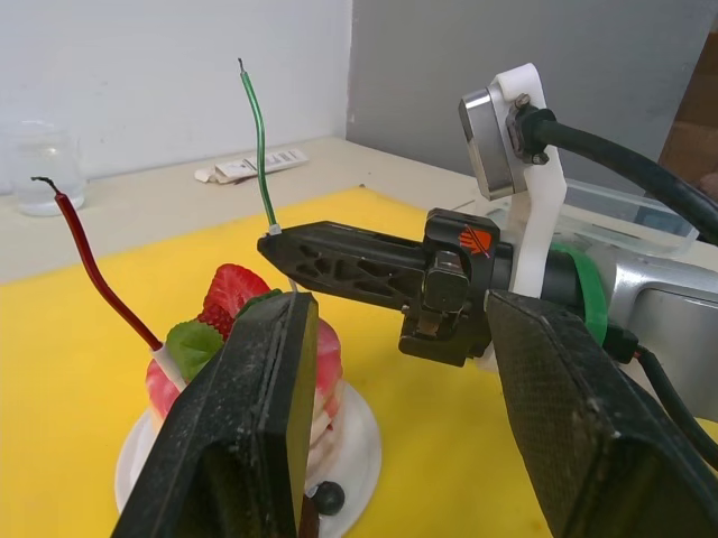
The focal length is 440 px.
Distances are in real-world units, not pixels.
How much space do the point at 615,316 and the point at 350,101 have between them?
0.861 m

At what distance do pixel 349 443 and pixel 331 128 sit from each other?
80.3 centimetres

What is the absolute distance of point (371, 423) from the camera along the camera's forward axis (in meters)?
0.230

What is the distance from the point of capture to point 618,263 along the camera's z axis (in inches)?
6.07

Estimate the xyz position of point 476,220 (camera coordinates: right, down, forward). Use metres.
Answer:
(0.044, -0.019, 0.163)

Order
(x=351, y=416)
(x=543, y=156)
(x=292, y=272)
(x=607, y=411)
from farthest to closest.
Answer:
(x=351, y=416), (x=292, y=272), (x=543, y=156), (x=607, y=411)

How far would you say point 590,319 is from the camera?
144 mm

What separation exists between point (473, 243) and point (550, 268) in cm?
2.9

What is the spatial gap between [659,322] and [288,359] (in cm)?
14.3

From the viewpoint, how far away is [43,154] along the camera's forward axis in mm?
481

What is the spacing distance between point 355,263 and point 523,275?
0.201ft

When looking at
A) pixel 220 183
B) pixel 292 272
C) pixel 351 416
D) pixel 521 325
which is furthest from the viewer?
pixel 220 183

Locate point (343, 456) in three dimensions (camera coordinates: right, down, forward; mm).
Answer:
(-7, 87, 206)

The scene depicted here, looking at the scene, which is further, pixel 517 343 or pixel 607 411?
pixel 517 343

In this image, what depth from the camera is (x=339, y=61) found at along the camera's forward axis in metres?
0.866

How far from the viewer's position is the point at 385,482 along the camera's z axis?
0.213 meters

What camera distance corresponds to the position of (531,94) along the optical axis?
139 mm

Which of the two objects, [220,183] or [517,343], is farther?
[220,183]

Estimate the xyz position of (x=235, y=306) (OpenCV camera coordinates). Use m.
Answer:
(-0.052, 0.015, 0.185)

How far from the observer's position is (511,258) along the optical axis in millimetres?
159

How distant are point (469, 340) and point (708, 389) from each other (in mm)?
82

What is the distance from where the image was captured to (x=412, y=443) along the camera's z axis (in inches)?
9.15
